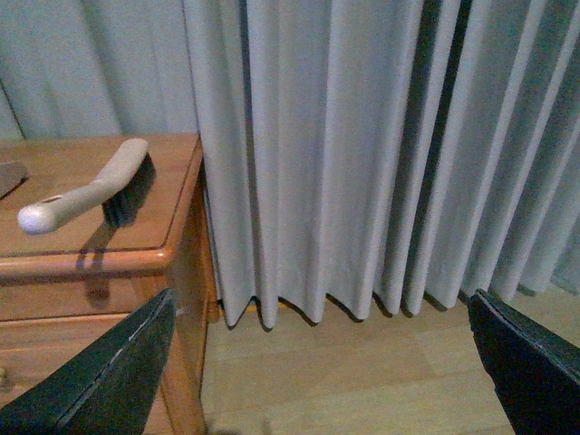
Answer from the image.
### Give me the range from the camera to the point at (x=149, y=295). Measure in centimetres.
Maybe 41.7 cm.

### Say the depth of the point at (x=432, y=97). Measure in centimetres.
67.3 cm from the camera.

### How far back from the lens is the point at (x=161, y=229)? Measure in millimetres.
It's roughly 413 mm from the lens.

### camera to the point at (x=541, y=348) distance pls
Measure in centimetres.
About 7.4 cm.

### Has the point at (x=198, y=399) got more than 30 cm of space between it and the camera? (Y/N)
Y

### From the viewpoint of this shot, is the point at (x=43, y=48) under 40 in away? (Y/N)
Y

